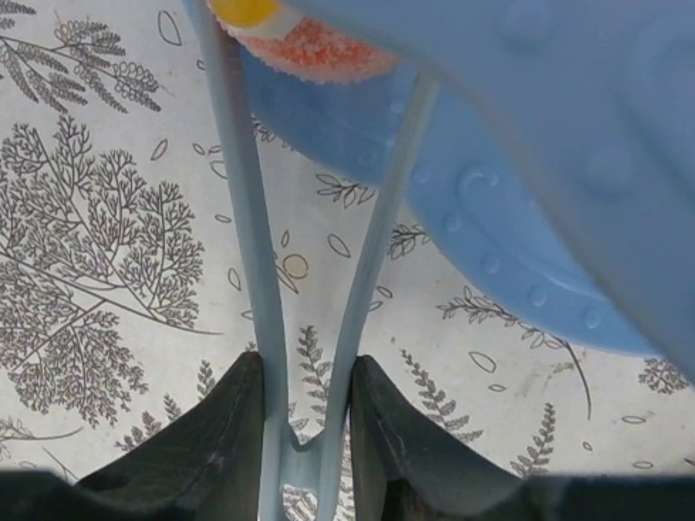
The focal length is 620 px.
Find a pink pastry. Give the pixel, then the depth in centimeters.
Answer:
(311,37), 10.1 centimeters

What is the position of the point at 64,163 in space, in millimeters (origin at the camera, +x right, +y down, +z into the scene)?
(-83, -28, 176)

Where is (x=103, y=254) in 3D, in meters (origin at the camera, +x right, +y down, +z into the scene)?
(-0.075, -0.002, 0.184)

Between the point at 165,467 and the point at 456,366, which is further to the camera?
the point at 456,366

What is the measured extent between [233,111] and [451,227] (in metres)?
0.058

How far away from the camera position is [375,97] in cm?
14.3

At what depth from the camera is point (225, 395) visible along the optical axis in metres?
0.108

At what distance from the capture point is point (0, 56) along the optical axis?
16.8 centimetres

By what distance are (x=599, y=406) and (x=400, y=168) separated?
0.289 feet

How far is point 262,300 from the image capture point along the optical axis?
0.166 m

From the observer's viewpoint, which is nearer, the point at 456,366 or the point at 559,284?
the point at 559,284

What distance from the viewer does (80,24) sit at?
0.161 m

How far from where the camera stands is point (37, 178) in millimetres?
179

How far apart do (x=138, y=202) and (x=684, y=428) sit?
0.164 m

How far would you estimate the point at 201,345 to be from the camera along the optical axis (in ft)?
0.621

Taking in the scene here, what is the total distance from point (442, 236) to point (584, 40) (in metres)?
0.098

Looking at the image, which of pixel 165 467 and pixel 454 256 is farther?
pixel 454 256

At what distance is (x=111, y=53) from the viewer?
0.162m
